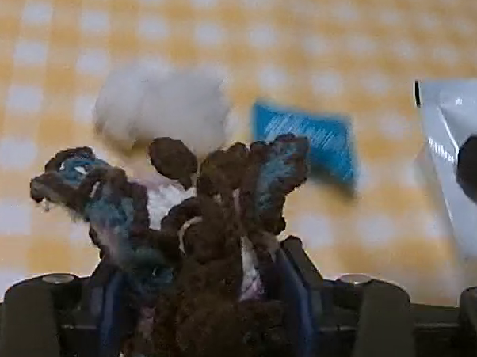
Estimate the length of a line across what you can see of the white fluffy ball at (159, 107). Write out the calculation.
Physical size ≈ 7.3 cm
Endpoints: (94, 102), (229, 113)
Size in pixels = sqrt((229 - 94)^2 + (113 - 102)^2) = 135 px
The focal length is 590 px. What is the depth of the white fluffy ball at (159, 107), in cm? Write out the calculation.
Depth = focal length * physical size / size in pixels = 590 * 7.3 / 135 = 31.9 cm
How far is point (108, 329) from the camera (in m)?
0.101
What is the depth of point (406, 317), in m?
0.088
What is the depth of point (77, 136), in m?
0.320
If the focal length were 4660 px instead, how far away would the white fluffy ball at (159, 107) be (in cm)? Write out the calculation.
Depth = focal length * physical size / size in pixels = 4660 * 7.3 / 135 = 252.0 cm
